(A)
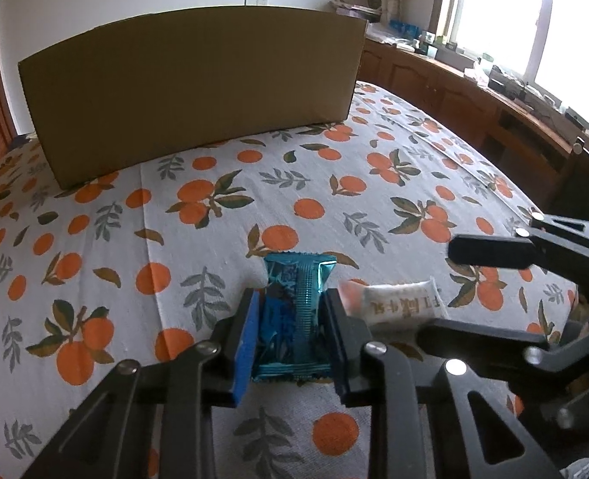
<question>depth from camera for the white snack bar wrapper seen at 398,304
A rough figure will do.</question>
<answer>0.12 m</answer>
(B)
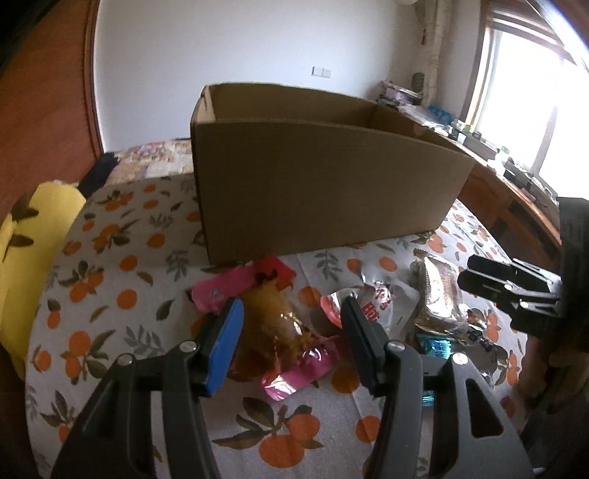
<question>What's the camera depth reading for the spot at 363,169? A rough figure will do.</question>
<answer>0.16 m</answer>
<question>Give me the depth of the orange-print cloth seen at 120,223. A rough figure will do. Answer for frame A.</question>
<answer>0.15 m</answer>
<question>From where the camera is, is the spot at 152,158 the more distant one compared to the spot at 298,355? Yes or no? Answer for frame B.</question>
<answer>Yes</answer>
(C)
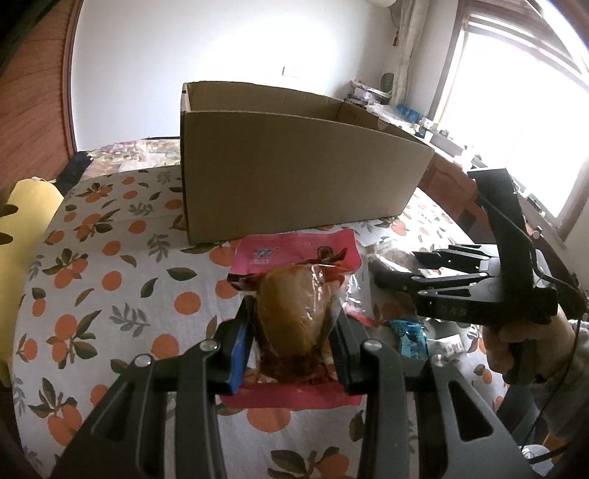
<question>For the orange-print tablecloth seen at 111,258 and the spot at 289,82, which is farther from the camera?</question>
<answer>The spot at 289,82</answer>
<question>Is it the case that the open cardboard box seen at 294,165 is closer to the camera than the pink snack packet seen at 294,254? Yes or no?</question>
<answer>No</answer>
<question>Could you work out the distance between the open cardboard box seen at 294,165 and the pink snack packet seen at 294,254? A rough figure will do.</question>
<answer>0.08 m</answer>
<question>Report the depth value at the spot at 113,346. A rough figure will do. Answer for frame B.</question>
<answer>0.12 m</answer>
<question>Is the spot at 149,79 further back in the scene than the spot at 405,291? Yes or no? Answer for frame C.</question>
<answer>Yes</answer>
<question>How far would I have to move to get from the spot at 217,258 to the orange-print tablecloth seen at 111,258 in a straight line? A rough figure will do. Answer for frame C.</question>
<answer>0.11 m</answer>
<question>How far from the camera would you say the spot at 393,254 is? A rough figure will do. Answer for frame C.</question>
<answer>0.22 m</answer>
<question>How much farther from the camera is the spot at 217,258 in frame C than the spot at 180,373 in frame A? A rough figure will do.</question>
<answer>0.13 m</answer>
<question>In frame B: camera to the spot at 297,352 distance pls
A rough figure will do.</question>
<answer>0.12 m</answer>
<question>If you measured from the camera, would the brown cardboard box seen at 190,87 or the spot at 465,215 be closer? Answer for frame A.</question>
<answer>The brown cardboard box seen at 190,87</answer>
